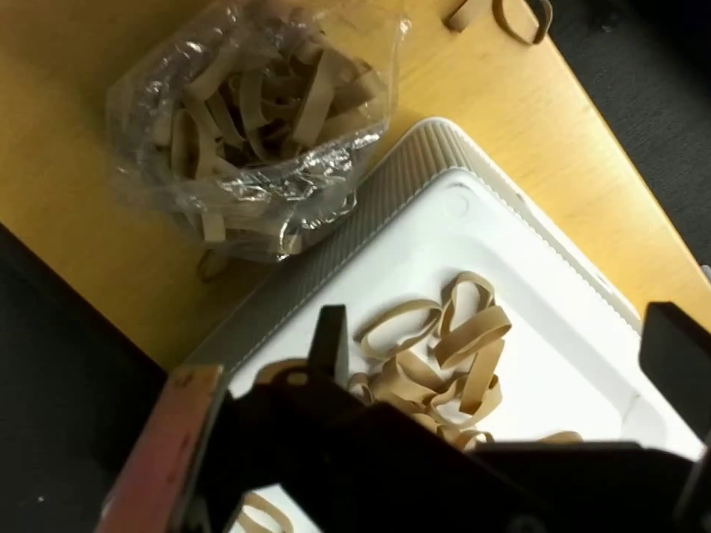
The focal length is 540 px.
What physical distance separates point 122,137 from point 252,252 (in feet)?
0.330

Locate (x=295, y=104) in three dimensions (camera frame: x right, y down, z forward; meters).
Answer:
(-0.034, -0.093, 0.313)

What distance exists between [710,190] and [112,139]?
1.250m

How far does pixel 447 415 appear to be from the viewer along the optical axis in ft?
1.158

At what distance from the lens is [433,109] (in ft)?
1.434

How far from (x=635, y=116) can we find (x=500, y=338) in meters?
1.006

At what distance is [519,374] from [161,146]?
26.1cm

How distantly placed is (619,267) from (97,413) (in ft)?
1.568

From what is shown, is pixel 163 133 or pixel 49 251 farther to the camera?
pixel 49 251

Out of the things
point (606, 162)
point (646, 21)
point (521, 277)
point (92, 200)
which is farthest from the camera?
point (646, 21)

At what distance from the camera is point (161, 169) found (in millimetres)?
326

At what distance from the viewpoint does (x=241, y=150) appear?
0.331 meters

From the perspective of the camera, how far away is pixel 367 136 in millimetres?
290

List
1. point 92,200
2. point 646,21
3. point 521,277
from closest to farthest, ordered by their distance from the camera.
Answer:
point 521,277 < point 92,200 < point 646,21

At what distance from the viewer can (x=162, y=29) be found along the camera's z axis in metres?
0.438

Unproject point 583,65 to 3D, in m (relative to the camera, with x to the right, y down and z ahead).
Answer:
(0.471, -0.417, 1.091)

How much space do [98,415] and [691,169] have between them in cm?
121.2

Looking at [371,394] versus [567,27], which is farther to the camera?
[567,27]

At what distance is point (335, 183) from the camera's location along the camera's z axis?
0.314 m

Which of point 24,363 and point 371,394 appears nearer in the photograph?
point 371,394

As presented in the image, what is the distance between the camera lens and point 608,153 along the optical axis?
439mm

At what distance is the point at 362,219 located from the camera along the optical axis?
36.0 centimetres

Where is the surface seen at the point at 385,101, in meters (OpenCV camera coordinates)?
(0.017, -0.091, 0.298)
